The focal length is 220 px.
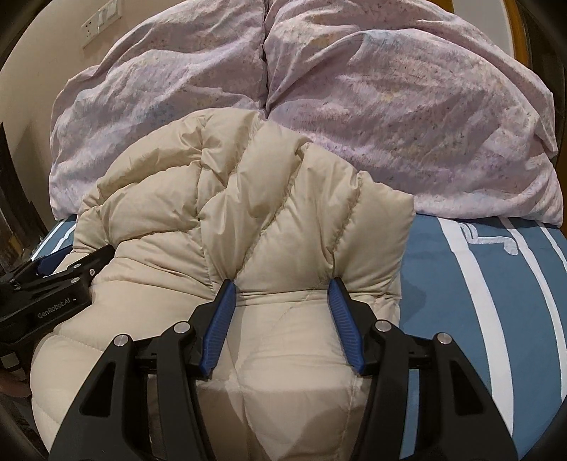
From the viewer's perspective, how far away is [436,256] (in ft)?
0.575

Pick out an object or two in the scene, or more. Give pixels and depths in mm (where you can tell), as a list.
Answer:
- crumpled lilac floral duvet (389,124): 188 mm
- bed sheet (478,283)
- jacket (247,195): 110 mm
- wall socket (101,23)

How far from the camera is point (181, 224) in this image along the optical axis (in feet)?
0.382

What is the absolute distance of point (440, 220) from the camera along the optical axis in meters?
0.211

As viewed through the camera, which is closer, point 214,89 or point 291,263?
point 291,263

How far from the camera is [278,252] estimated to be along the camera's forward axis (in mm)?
108

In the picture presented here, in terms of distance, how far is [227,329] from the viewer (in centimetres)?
9.0

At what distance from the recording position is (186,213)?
116 mm

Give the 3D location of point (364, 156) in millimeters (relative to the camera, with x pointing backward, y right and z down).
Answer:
(-216, 88, -80)

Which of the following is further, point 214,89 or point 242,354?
point 214,89

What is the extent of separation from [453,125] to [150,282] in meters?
0.301

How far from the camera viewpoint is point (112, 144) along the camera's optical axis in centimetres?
25.9

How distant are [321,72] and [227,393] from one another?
0.279m

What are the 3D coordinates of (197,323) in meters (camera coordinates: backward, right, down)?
(-0.077, -0.034, 0.037)

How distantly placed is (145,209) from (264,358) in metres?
0.108

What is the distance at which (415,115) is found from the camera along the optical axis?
0.172 m

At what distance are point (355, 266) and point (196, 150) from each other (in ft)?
0.378

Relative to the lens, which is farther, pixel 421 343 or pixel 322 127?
pixel 322 127
